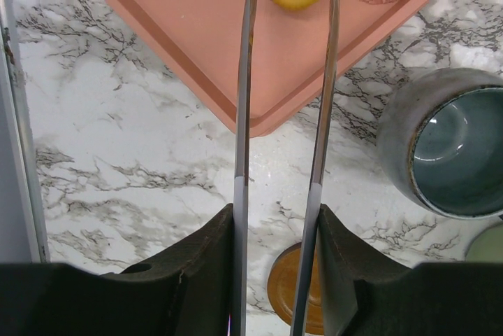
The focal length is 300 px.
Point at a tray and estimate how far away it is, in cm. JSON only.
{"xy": [187, 28], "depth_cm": 22.9}
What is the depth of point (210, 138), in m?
0.27
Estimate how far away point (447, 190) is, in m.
0.23
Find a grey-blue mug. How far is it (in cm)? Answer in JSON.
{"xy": [464, 138], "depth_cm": 24.2}
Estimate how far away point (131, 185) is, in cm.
29.5
